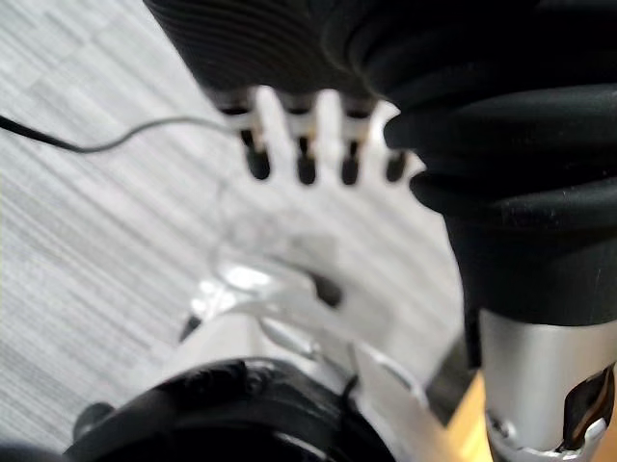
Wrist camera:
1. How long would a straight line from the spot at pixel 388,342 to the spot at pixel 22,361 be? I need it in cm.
64.2 cm
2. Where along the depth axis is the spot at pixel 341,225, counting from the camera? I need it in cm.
60.6 cm
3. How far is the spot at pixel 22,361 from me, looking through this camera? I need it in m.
0.474 m
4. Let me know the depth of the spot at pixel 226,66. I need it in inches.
3.6 in
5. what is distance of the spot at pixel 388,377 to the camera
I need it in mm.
139 mm
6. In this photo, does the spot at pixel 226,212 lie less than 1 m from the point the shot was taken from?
Yep
